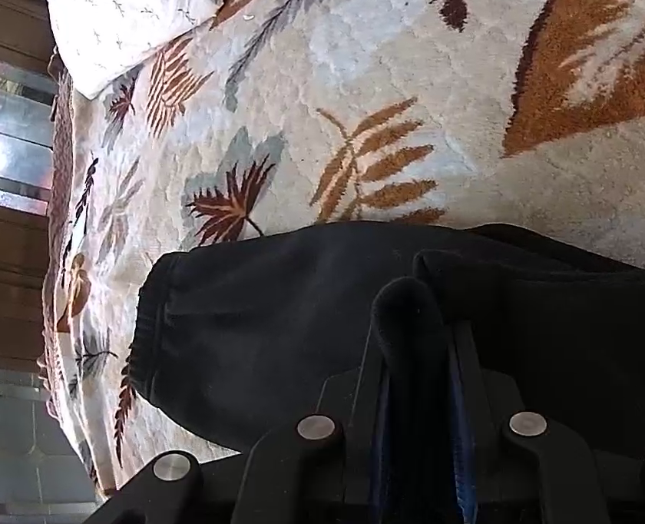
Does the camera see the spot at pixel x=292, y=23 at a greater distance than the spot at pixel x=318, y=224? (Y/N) Y.
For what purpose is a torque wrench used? A torque wrench is used to tighten fasteners to a specified torque.
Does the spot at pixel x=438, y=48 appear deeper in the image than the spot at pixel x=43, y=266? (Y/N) N.
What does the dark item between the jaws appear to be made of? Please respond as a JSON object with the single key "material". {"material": "fabric"}
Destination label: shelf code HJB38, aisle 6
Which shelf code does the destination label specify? The destination label specifies shelf code HJB38.
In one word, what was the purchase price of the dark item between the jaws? Unknown
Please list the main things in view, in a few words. Black garment, leaf-patterned blanket, white fabric item, black gripper
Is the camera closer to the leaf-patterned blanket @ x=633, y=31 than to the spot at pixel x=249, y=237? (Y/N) Y.
